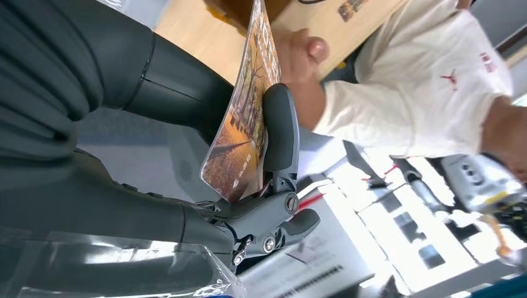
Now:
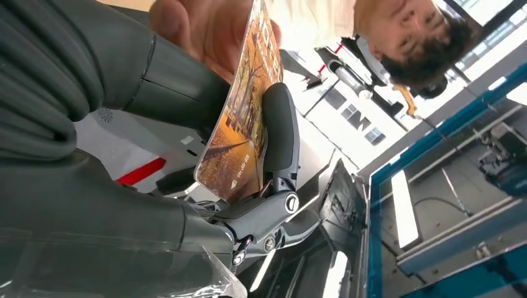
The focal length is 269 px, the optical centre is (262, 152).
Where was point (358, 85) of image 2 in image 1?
[436, 205]
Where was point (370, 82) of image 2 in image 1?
[450, 205]
